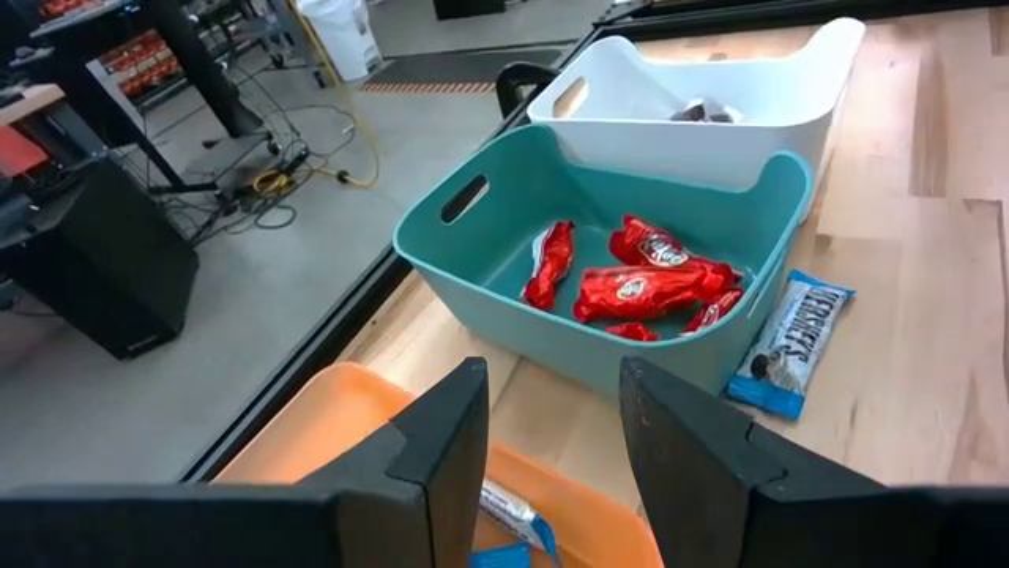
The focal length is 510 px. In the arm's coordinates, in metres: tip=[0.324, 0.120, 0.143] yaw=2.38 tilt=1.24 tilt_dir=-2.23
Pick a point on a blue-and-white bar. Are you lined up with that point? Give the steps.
Blue-and-white bar: pixel (789, 341)
Spot straight below the gripper: below the picture
Error right in the picture: about 0.097 m
Error up in the picture: about 0.106 m
Picture right, in the arm's axes = (cos(yaw), sin(yaw)) = (cos(2.38), sin(2.38)) = (-0.724, 0.690)
Picture up, in the arm's axes = (-sin(yaw), cos(yaw)) = (-0.690, -0.724)
Move = error right * picture right + error up * picture up = 0.097 * (-0.724, 0.690) + 0.106 * (-0.690, -0.724) = (-0.143, -0.010) m
Goal = tip + move = (0.324, 0.120) + (-0.143, -0.010) = (0.181, 0.110) m
Distance to move = sqrt((-0.143)^2 + (-0.010)^2) = 0.143 m
Lined up (within 0.02 m)? 0.143 >= 0.02, so no
